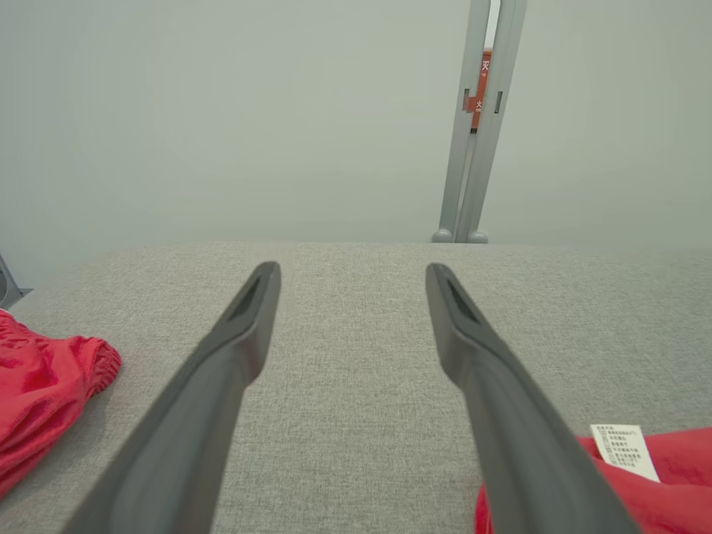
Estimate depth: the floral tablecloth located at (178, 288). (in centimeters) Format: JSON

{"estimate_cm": null}

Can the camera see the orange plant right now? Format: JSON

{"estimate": false}

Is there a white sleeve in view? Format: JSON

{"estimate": false}

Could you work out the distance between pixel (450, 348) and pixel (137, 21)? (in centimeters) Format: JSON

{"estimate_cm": 70.7}

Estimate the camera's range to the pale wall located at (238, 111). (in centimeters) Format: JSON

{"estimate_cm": 61.3}

